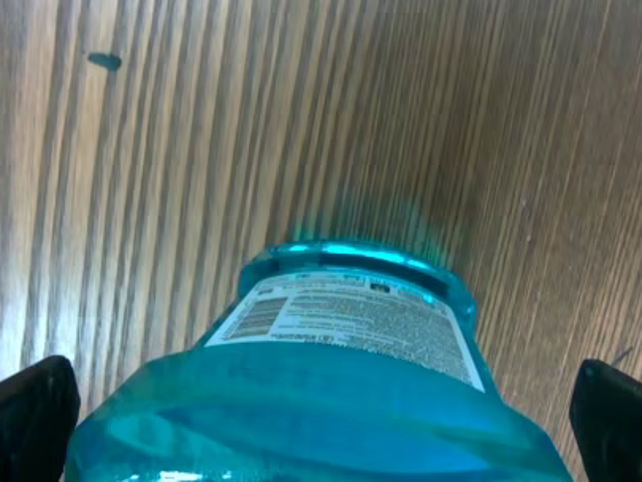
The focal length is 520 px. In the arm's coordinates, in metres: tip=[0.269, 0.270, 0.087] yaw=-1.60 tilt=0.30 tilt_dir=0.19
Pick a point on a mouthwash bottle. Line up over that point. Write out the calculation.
Mouthwash bottle: at (332, 387)
Going straight down, the gripper lands at: (338, 282)
Offset right in the image ≈ 0.002 m
Offset up in the image ≈ 0.008 m, after correcting for the viewing angle (in raw pixels, the point is below the landing spot)
Image right, in the arm's axes = (cos(yaw), sin(yaw)) = (cos(-1.60), sin(-1.60)) = (-0.029, -1.000)
Image up, in the arm's axes = (-sin(yaw), cos(yaw)) = (1.000, -0.029)
Move = offset right * image right + offset up * image up = 0.002 * (-0.029, -1.000) + 0.008 * (1.000, -0.029) = (0.008, -0.002) m
Target = tip + move = (0.269, 0.270) + (0.008, -0.002) = (0.277, 0.268) m
Length of the move = sqrt(0.008^2 + (-0.002)^2) = 0.008 m
Lined up before the move (within 0.02 m)? 0.008 < 0.02, so yes
